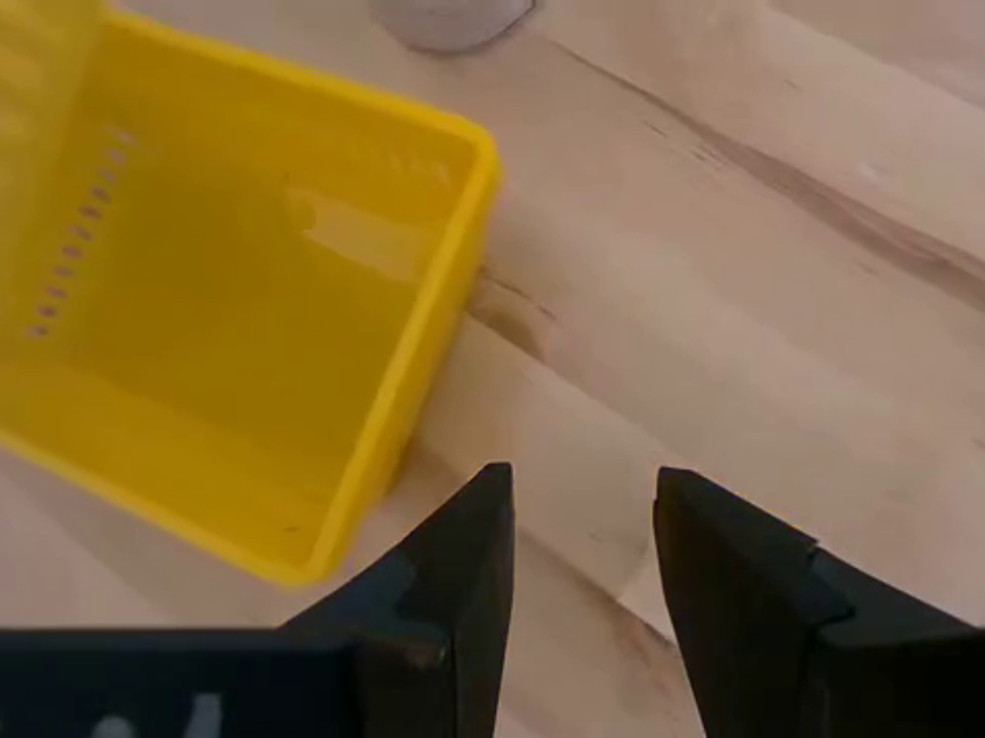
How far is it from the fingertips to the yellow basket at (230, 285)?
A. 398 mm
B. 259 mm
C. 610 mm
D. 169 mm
D
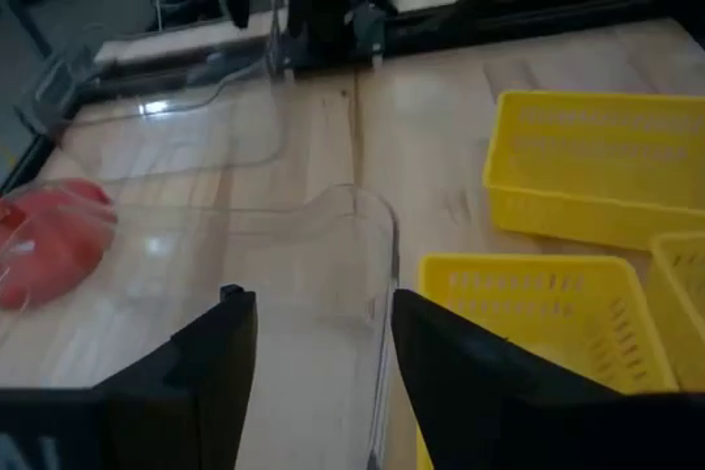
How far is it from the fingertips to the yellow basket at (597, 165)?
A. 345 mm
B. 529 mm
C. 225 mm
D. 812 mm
A
